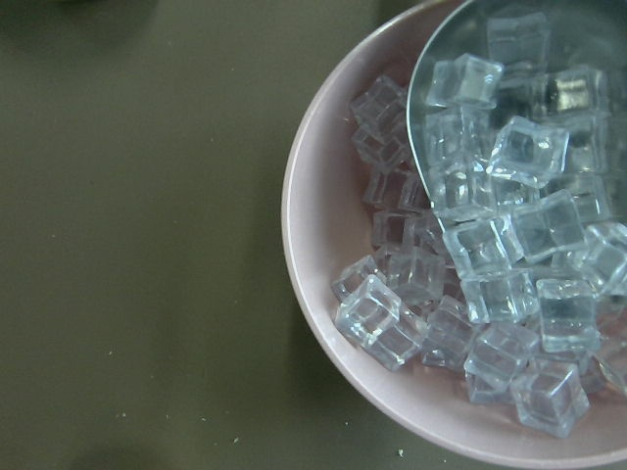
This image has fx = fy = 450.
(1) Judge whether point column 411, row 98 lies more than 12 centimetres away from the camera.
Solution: yes
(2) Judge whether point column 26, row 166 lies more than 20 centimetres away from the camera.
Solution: yes
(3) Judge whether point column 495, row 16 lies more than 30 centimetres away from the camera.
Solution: no
